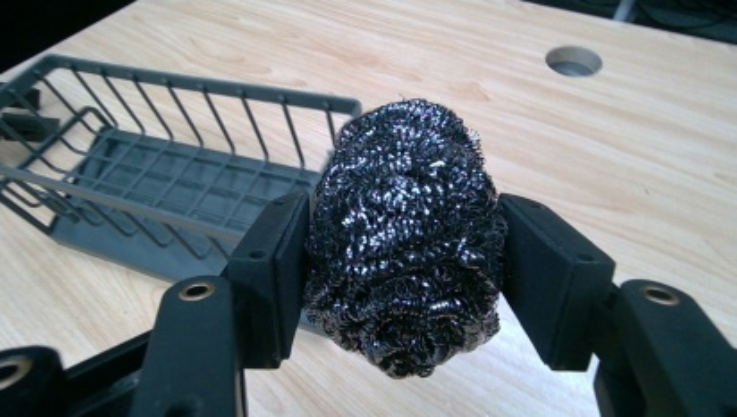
Question: Need the closer of the spot at (412, 340) and the spot at (682, 22) to the camera.
Answer: spot at (412, 340)

Question: Is the spot at (716, 399) farther from the camera than the spot at (61, 158)? Reply YES or NO.
Answer: NO

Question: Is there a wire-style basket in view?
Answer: Yes, there is.

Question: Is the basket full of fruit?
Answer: No, there is no fruit in the basket.

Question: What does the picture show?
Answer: A black gripper holds a shiny steel-wool scourer above a light wood-grain table, with a dark grey basket behind it.

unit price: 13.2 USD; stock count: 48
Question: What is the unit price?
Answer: 13.2 USD

Question: Depth to the steel wool scourer seen at (405, 231), please. I need it in centimeters. Leave out the unit.
Answer: 7.5

Question: Calculate the distance from the spot at (682, 22) to the steel wool scourer seen at (405, 231). I need it in centimeters. Leave out the unit.
Answer: 208.7

